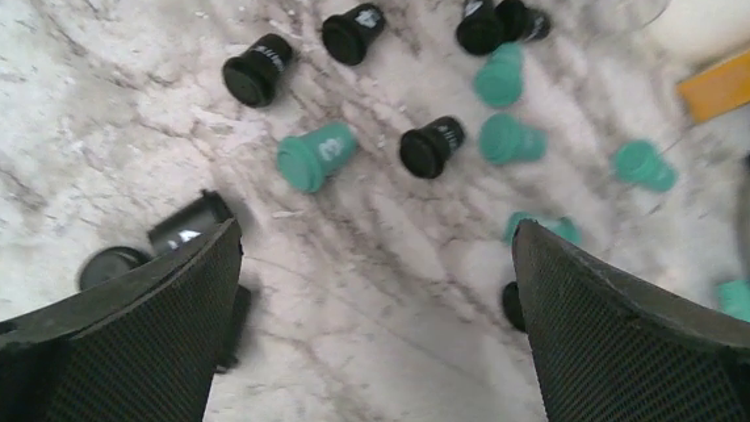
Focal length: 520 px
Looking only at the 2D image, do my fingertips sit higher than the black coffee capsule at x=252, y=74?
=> No.
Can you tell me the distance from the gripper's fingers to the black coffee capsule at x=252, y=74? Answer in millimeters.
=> 188 millimetres.
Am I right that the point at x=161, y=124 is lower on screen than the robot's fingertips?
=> No.
